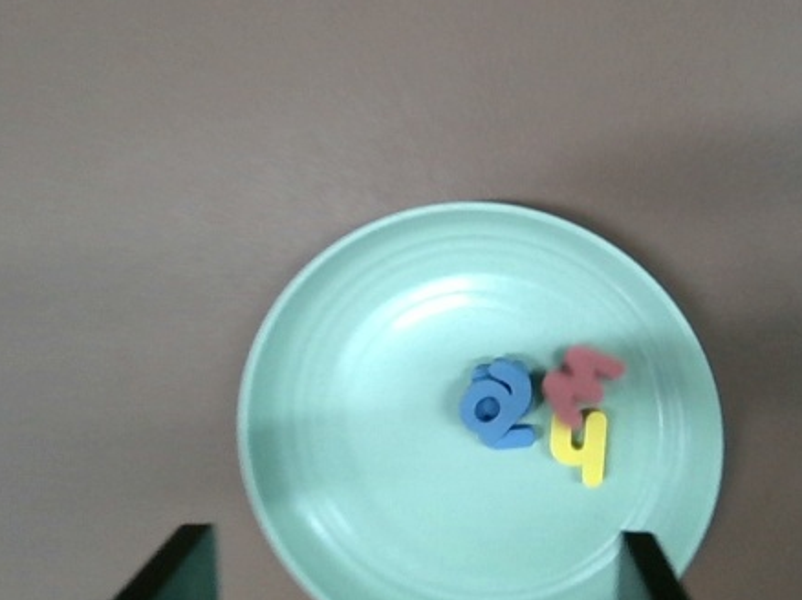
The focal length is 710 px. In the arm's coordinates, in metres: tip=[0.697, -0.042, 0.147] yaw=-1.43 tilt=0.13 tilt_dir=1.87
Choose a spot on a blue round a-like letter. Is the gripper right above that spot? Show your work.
Blue round a-like letter: at (498, 405)
Spot straight below the gripper: (479, 415)
Offset right in the picture ≈ 0.007 m
Offset up in the picture ≈ 0.003 m
Picture right, in the arm's axes = (cos(yaw), sin(yaw)) = (cos(-1.43), sin(-1.43)) = (0.140, -0.990)
Picture up, in the arm's axes = (-sin(yaw), cos(yaw)) = (0.990, 0.140)
Move = offset right · picture right + offset up · picture up = 0.007 · (0.140, -0.990) + 0.003 · (0.990, 0.140) = (0.004, -0.007) m
New position = tip + move = (0.697, -0.042) + (0.004, -0.007) = (0.701, -0.049) m
Distance to move = √(0.004² + (-0.007)²) = 0.008 m
Lined up (within 0.02 m)? 0.008 < 0.02, so yes
